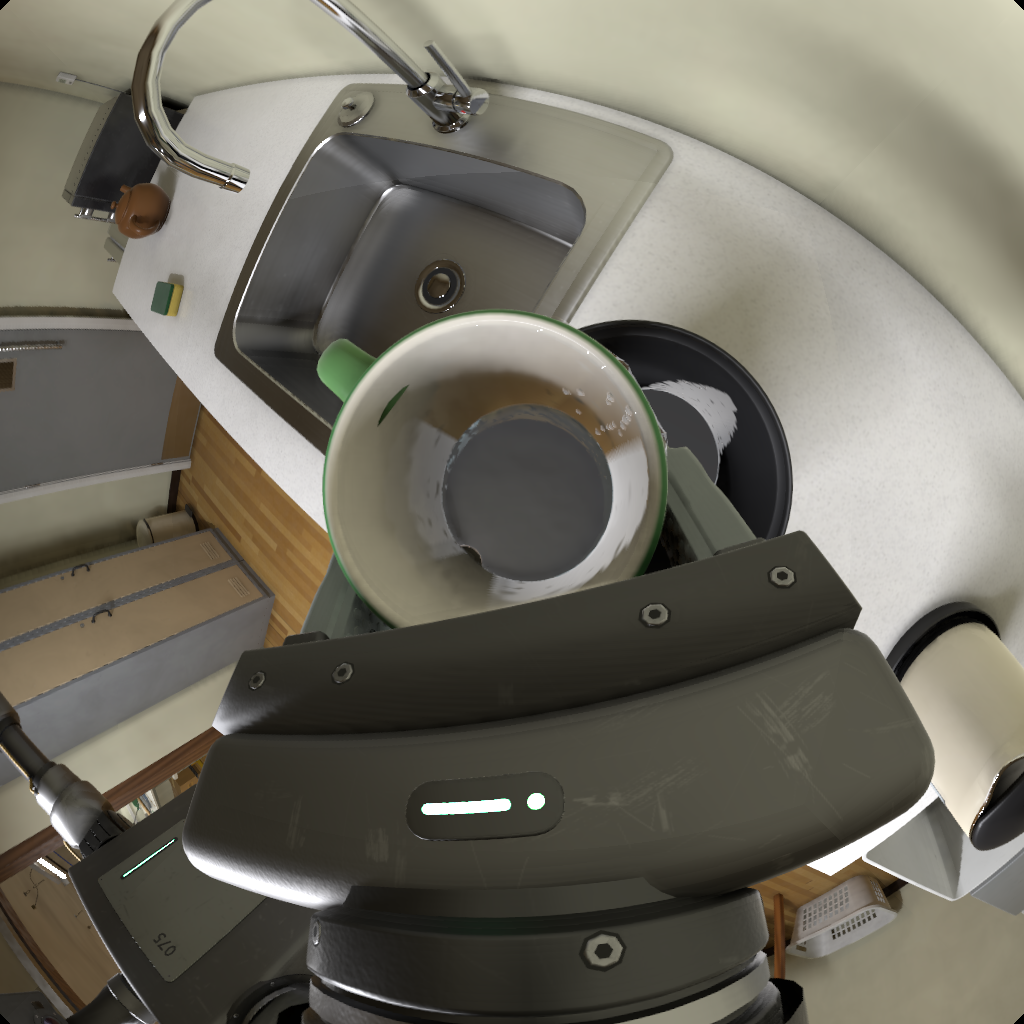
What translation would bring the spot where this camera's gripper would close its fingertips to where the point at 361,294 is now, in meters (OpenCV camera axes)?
(-0.259, -0.359, 0.496)

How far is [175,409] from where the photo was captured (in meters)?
1.831

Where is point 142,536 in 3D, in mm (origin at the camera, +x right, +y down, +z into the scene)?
(-2148, 142, 1867)

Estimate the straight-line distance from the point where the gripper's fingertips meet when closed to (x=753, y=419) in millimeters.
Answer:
132

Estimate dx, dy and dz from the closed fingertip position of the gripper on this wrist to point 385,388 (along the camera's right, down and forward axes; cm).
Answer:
(-3.2, -1.6, -5.0)

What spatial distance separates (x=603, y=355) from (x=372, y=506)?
0.072m

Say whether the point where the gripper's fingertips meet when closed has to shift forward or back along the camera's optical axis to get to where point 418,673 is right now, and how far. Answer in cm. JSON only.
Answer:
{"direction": "back", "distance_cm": 9.1}

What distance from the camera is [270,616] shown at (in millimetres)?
2050

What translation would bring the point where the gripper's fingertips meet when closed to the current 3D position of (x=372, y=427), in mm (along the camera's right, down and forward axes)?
(-36, -8, -44)

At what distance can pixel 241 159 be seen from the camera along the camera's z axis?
500mm

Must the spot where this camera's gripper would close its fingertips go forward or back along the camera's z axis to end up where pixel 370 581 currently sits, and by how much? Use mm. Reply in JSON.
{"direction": "back", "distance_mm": 54}

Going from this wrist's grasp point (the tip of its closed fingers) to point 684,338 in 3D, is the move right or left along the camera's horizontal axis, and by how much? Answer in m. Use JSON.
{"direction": "right", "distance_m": 0.081}

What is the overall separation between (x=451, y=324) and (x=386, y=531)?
61mm

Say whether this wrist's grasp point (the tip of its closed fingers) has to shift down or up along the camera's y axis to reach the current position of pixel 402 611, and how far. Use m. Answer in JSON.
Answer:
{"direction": "down", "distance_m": 0.038}

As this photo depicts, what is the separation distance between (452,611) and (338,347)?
80mm

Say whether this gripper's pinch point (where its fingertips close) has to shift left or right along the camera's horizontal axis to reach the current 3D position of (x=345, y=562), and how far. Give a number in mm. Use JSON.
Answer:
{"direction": "left", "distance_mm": 39}

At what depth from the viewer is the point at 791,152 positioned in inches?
8.86

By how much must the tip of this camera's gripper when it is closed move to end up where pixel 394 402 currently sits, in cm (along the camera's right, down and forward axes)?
(-3.1, -1.4, -4.3)

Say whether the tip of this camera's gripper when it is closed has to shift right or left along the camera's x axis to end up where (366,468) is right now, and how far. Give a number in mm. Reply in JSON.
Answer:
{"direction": "left", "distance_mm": 39}

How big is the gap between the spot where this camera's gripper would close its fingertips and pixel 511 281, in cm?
51.4
